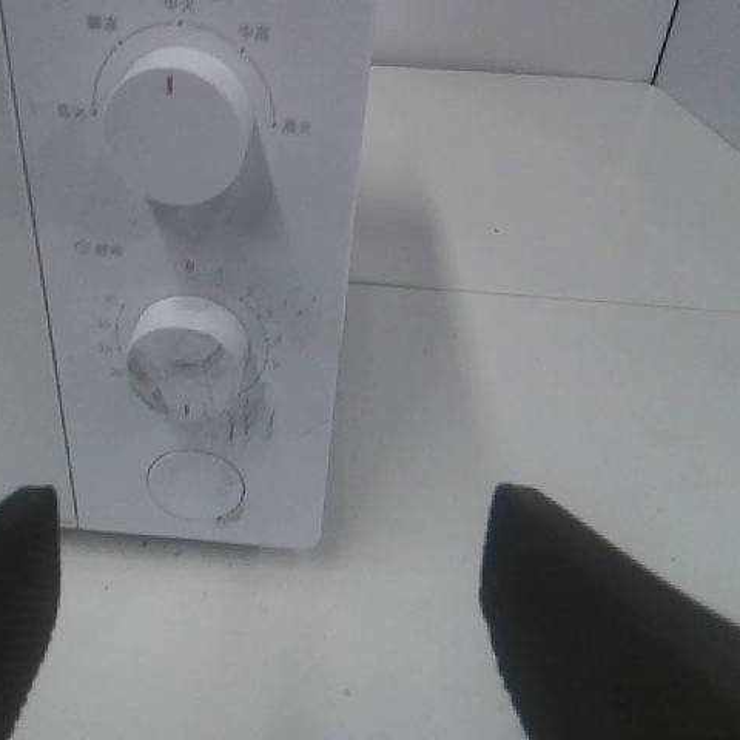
### Before I do anything, I need to know how wide the round button at (x=179, y=116) is.
(a) 77 mm
(b) 35 mm
b

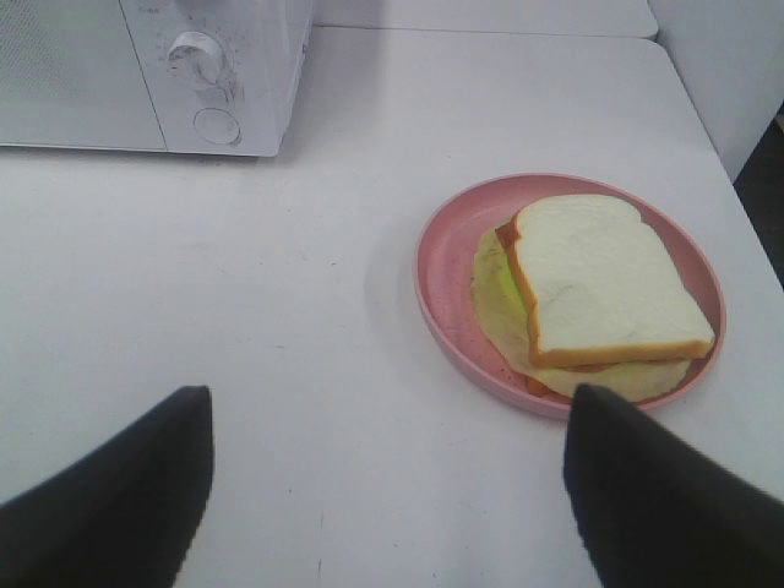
### Before I do anything, I need to know how wide the sandwich is.
(a) 130 mm
(b) 185 mm
(c) 65 mm
(d) 92 mm
a

